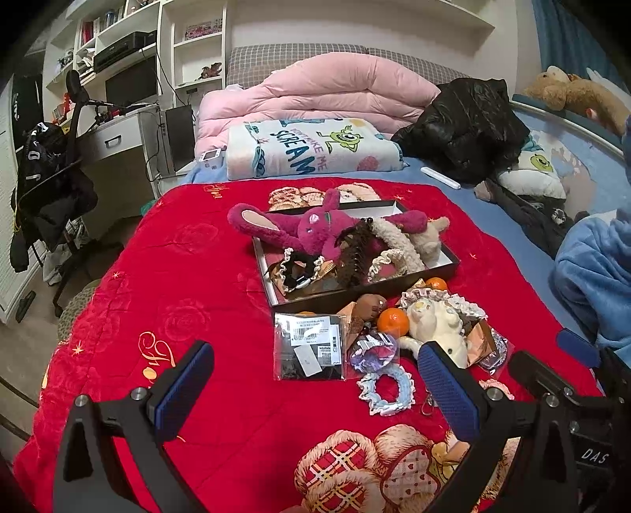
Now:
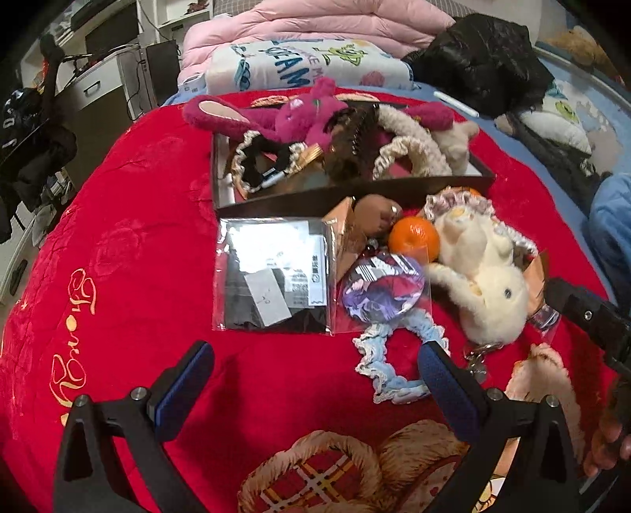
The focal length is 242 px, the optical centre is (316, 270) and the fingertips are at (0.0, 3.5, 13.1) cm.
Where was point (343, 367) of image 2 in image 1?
[351, 396]
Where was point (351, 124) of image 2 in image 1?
[353, 241]
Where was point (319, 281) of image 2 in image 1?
[337, 351]
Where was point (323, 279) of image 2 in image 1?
[339, 350]
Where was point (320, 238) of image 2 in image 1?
[337, 326]
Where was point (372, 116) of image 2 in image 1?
[367, 230]
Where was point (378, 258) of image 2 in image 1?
[370, 335]
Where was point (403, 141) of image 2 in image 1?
[387, 254]
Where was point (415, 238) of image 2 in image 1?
[393, 322]
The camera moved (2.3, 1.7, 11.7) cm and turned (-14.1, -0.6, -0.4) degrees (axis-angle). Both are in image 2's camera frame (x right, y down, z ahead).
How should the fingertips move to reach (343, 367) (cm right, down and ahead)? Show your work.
Match in image 1: (351, 396)
Lens distortion: too large to triangulate
Estimated depth ≈ 13.2 cm
Right of the camera ≈ 1.6 cm
Down from the camera ≈ 5.6 cm
From the fingertips = (right, down, depth) − fingertips = (1.6, 5.6, 13.2) − (0.0, 3.5, 13.1) = (1.6, 2.1, 0.1) cm
Between the fingers? no
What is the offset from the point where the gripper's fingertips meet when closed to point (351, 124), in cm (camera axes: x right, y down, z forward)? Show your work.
Match in image 1: (353, 241)
Lens distortion: too large to triangulate
Estimated depth ≈ 19.5 cm
Right of the camera ≈ 3.3 cm
Down from the camera ≈ -13.8 cm
From the fingertips = (right, down, depth) − fingertips = (3.3, -13.8, 19.5) − (0.0, 3.5, 13.1) = (3.3, -17.3, 6.4) cm
Between the fingers? no
